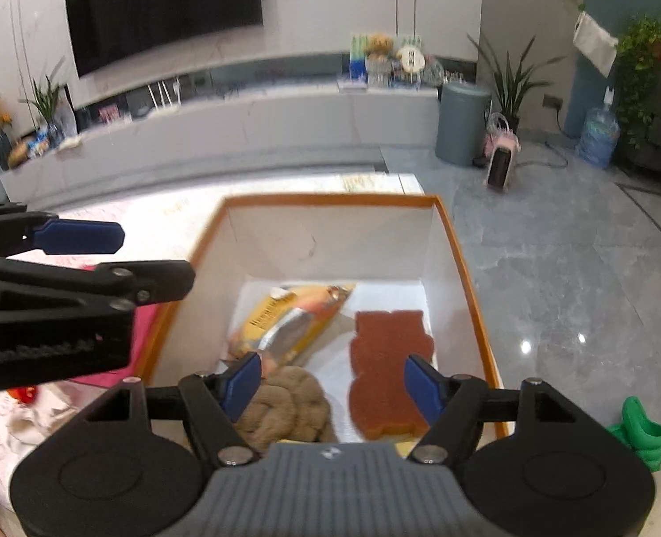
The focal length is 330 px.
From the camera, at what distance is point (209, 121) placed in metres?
1.498

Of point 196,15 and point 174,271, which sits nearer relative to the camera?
point 174,271

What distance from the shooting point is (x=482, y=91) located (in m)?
1.212

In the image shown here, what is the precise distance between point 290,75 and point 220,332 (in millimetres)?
1715

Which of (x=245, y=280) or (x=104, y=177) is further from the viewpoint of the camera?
(x=104, y=177)

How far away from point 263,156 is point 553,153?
68.17 inches

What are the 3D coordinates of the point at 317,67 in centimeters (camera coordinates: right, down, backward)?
(-7.3, -109.3, -156.8)

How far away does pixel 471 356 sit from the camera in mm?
198

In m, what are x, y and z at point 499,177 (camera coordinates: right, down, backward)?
(0.705, -0.389, -1.235)

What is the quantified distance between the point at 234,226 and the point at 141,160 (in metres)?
1.713

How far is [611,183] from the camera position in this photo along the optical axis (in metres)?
1.422

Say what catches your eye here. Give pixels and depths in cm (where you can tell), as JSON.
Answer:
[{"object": "yellow-and-silver packet", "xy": [291, 323], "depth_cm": 26.4}, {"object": "rust-brown sponge", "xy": [386, 372], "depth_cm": 24.8}, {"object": "orange-rimmed box", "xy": [461, 268]}, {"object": "tan braided rope", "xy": [291, 407]}]

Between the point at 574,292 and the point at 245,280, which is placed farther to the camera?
the point at 574,292

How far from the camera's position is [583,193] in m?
1.304

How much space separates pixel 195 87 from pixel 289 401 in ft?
6.196

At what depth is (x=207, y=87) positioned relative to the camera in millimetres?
1578

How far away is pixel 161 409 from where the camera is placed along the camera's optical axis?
78 millimetres

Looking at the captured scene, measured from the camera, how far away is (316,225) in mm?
323
